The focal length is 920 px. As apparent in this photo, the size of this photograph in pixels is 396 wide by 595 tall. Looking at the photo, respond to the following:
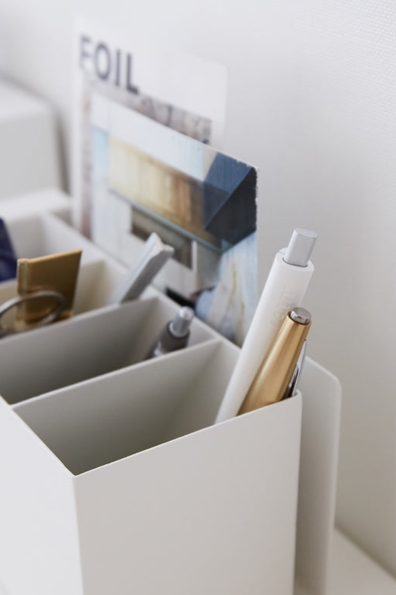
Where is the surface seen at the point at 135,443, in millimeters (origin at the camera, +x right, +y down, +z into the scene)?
(-33, 77, 480)

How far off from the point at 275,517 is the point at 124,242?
0.69 feet

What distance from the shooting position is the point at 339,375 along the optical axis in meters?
0.51

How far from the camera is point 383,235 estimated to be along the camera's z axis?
1.47ft

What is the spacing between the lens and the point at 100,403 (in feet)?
1.43

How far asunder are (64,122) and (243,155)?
27 centimetres

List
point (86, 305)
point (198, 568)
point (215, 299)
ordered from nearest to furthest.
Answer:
point (198, 568), point (215, 299), point (86, 305)

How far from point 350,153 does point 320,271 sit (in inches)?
2.7

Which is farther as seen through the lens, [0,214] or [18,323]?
[0,214]

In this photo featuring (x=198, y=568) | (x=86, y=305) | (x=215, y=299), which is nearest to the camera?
(x=198, y=568)

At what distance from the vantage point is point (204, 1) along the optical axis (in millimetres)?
533

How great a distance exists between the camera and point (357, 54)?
43 centimetres

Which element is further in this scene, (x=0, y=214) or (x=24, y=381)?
(x=0, y=214)

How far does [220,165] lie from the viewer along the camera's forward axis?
460 millimetres

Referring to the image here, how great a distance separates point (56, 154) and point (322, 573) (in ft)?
1.44

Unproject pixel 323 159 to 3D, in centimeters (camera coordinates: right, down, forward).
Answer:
(6, -7, 47)

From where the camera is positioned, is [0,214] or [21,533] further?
[0,214]

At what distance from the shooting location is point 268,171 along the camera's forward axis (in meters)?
0.51

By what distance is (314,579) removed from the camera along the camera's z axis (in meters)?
0.48

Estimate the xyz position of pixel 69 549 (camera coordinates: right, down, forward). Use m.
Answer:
(-0.05, 0.10, 0.38)

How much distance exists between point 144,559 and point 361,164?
0.69ft

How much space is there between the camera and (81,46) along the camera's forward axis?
58 cm

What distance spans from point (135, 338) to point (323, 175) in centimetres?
14
